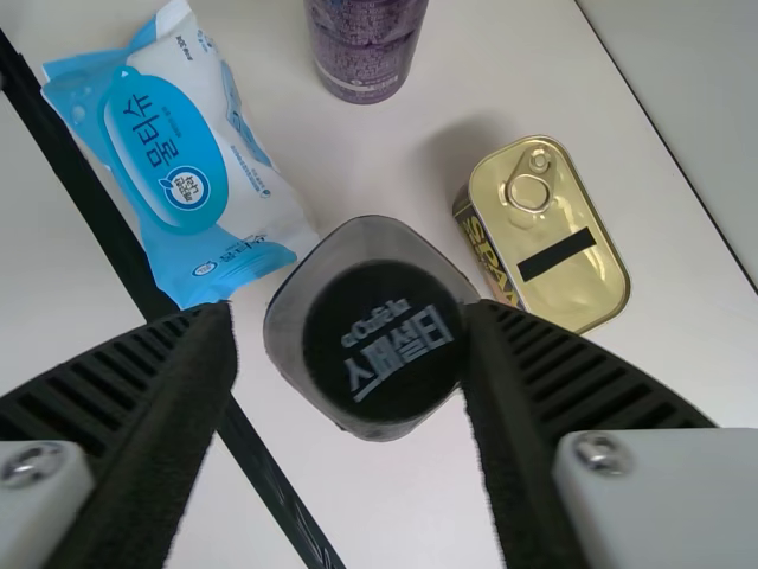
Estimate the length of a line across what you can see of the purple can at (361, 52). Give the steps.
Actual span ~ 5.1 cm
Edge pixels: (314, 52), (413, 52)
Span in pixels = 413 - 314 = 99 px
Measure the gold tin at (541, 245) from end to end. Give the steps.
Actual span ~ 10.1 cm
Edge pixels: (495, 153), (583, 330)
Span in pixels = sqrt((583 - 495)**2 + (330 - 153)**2) = 198 px
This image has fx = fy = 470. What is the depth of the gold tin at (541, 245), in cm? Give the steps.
Depth = focal length * actual span / span in pixels = 470 * 10.1 / 198 = 24.0 cm
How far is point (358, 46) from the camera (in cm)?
21.3
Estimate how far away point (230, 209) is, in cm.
22.2
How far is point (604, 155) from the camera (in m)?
0.29
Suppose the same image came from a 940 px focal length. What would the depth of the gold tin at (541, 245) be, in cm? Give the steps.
Depth = focal length * actual span / span in pixels = 940 * 10.1 / 198 = 47.9 cm
